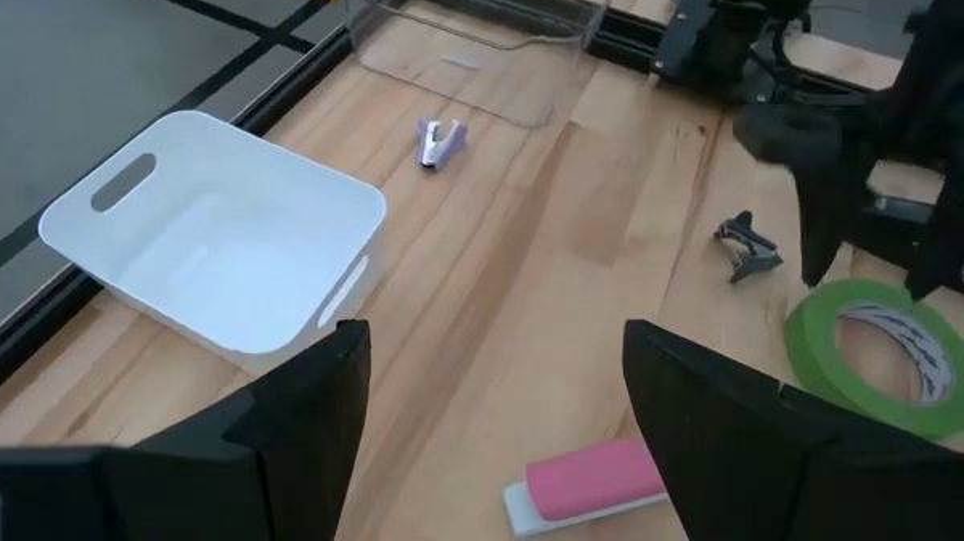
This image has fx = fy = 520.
1. Left or right: which direction should I push the green tape roll to widen its gap from the photo's centre line?
A) right
B) left
A)
2. In the camera's view, shifting the gripper which way, right or left, would narrow the sideways gap to the green tape roll?
A) left
B) right
B)
